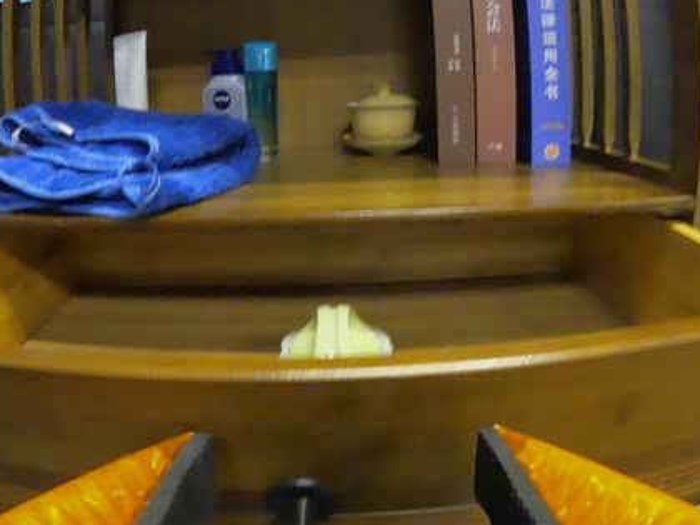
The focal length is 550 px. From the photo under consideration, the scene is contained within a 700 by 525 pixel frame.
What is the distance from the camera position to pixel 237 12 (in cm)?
58.8

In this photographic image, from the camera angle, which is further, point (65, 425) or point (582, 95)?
point (582, 95)

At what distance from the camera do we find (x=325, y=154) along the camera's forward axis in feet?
1.972

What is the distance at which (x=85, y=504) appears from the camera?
0.332 ft

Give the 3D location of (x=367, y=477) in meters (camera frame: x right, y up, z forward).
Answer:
(0.006, -0.085, 0.174)

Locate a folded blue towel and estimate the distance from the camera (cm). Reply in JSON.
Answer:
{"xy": [112, 159], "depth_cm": 34.6}

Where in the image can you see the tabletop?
[399,192]

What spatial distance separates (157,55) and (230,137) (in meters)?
0.294

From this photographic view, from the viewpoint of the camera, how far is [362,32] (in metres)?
0.598

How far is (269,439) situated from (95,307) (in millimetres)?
354

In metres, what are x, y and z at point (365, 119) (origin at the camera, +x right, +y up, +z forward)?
(0.017, 0.170, 0.549)

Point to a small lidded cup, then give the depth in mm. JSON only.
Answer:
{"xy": [384, 117], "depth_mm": 544}

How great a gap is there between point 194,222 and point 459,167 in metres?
0.252

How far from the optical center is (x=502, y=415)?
166 millimetres

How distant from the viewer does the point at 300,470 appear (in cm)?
17.1

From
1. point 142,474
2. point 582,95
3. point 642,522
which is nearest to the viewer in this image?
point 642,522

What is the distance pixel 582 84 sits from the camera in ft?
1.574

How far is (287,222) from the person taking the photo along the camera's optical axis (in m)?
0.330

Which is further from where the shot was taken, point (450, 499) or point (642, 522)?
point (450, 499)

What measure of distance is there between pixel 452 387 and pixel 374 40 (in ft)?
1.843
